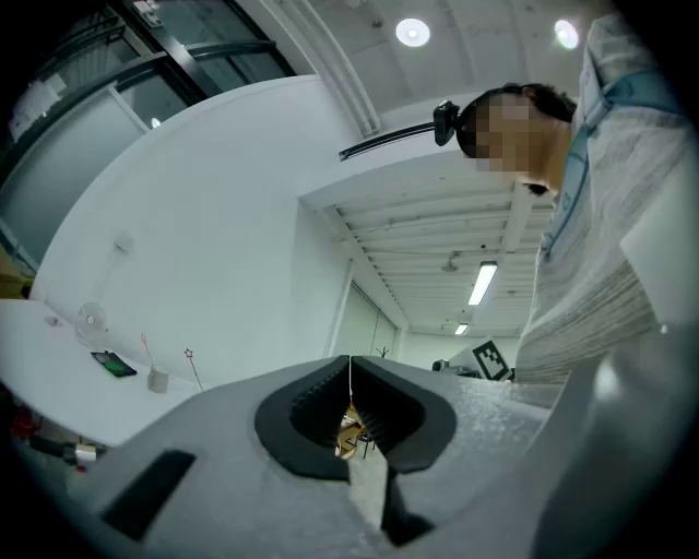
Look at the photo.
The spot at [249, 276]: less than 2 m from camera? Yes.
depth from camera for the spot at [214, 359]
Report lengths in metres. 0.81
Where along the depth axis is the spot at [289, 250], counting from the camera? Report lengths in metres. 1.41
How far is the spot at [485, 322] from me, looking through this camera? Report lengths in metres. 3.31
